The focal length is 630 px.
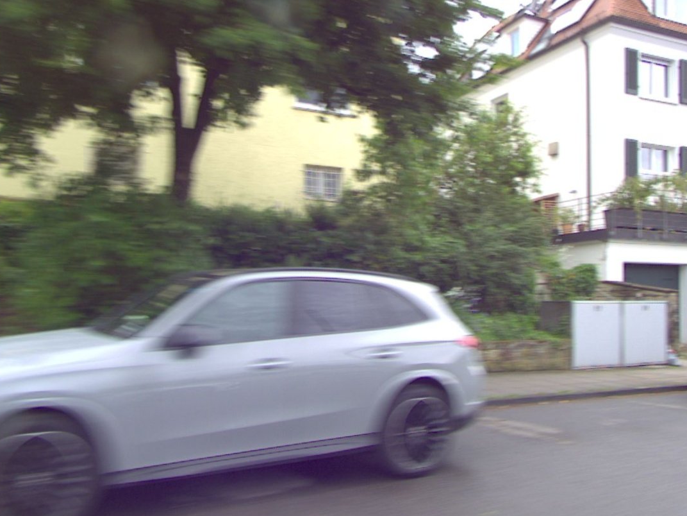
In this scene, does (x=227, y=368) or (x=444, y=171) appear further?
(x=444, y=171)

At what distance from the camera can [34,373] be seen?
3.62 m

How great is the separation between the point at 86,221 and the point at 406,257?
6.54m

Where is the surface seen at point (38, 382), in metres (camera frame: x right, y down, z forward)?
(-1.77, 0.69, 3.58)

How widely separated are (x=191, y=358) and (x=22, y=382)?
1.04m

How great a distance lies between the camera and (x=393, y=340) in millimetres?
5014

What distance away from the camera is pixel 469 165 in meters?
16.1

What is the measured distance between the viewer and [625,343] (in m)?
12.8

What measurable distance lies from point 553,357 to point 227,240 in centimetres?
637

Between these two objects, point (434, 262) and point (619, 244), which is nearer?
point (434, 262)

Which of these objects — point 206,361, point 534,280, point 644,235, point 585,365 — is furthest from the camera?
point 644,235

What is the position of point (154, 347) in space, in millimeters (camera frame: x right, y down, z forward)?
(-1222, 557, 4019)

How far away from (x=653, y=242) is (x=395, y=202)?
31.3ft

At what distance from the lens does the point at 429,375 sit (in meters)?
5.42

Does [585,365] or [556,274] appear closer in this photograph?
[585,365]

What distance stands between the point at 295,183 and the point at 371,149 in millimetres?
5529

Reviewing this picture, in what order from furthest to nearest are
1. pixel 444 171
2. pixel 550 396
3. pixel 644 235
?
pixel 644 235
pixel 444 171
pixel 550 396

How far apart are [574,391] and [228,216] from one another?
6.57 metres

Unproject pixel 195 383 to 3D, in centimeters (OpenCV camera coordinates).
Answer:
(-98, 80, 410)

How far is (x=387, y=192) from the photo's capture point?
40.8ft

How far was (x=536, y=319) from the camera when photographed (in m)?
12.7

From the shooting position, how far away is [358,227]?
13.0 meters

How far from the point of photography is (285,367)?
450 centimetres
